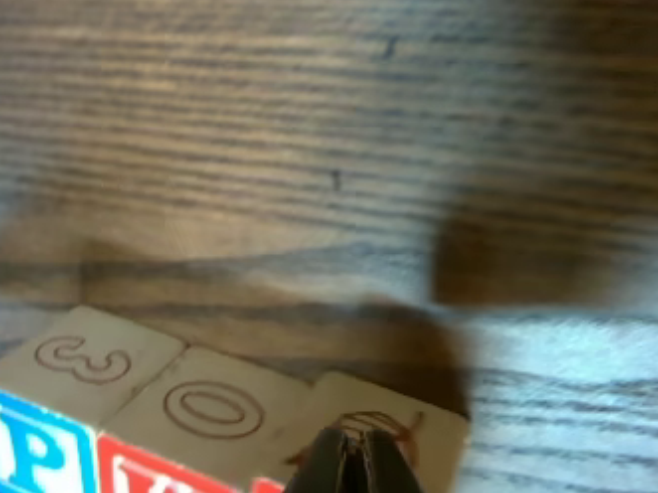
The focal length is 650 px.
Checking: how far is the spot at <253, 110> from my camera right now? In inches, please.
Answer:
4.4 inches from the camera.
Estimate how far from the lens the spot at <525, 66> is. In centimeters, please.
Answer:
9.1 centimeters or so.
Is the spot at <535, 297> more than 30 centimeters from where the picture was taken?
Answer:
nope
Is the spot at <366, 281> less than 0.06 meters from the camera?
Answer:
nope
